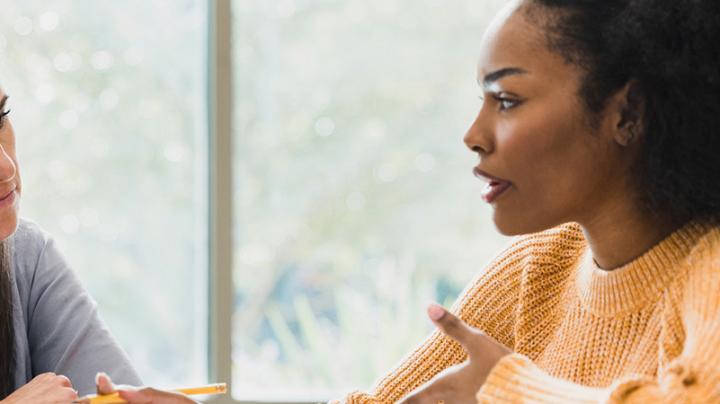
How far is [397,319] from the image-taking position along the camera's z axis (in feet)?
11.2

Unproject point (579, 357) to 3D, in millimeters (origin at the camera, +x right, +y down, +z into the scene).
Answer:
(234, 168, 1274)

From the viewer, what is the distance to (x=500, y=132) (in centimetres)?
124

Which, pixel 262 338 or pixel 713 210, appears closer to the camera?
pixel 713 210

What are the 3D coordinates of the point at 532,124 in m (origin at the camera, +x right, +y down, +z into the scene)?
(0.18, -0.08, 1.23)

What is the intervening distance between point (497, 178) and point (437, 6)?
230 centimetres

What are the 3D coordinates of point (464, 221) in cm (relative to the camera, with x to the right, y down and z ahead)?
(31, 6, 350)

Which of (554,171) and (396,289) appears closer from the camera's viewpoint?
(554,171)

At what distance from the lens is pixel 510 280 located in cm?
146

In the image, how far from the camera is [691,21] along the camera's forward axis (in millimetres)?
1145

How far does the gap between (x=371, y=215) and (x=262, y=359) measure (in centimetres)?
53

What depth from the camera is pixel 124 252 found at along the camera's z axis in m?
3.25

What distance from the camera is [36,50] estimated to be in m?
3.18

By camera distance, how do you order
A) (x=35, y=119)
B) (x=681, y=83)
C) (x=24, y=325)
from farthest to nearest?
1. (x=35, y=119)
2. (x=24, y=325)
3. (x=681, y=83)

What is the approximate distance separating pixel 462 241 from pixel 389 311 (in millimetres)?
308

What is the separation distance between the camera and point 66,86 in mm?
3213

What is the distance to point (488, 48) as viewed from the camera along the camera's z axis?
4.20 feet

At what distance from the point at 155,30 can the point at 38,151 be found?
473mm

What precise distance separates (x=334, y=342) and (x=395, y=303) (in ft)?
0.70

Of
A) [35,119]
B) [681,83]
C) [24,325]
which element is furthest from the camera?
[35,119]

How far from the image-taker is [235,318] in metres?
3.26

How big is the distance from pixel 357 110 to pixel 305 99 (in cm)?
16

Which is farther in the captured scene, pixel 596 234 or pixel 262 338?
pixel 262 338
